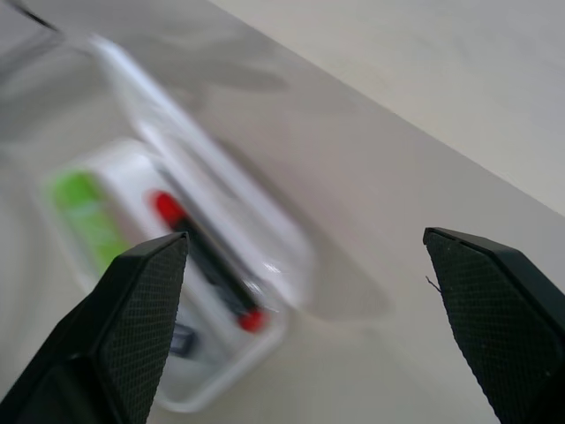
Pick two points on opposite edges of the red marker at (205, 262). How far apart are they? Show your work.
Real size ≈ 1.5 cm
Edges: (198, 267), (217, 254)
Apparent size = sqrt((217 - 198)^2 + (267 - 254)^2) = 23 px
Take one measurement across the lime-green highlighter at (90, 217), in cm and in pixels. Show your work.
Real size ≈ 2.7 cm
Edges: (71, 230), (105, 208)
Apparent size = sqrt((105 - 71)^2 + (230 - 208)^2) = 40 px
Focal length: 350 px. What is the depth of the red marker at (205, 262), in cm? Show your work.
Depth = focal length * real size / apparent size = 350 * 1.5 / 23 = 22.8 cm
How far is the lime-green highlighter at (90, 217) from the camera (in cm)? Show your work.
Depth = focal length * real size / apparent size = 350 * 2.7 / 40 = 23.6 cm
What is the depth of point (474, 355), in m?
0.08
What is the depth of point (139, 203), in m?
0.28
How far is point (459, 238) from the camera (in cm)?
8.6
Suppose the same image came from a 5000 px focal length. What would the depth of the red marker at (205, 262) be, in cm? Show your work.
Depth = focal length * real size / apparent size = 5000 * 1.5 / 23 = 326.1 cm
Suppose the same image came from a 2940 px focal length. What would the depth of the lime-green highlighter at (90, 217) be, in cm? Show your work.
Depth = focal length * real size / apparent size = 2940 * 2.7 / 40 = 198.5 cm
